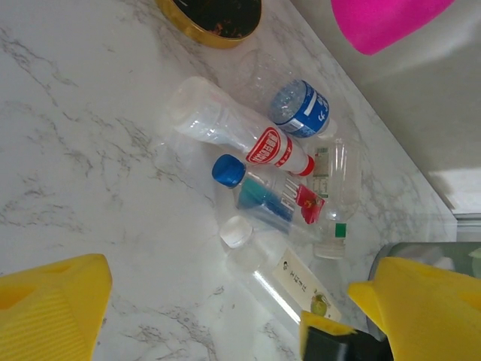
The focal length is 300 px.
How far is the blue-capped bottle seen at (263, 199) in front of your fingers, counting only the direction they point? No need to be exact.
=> 19 cm
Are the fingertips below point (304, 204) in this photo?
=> yes
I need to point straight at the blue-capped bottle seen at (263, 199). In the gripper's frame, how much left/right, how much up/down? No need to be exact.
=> 2 cm to the right and 10 cm down
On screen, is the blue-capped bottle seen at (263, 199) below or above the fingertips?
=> above
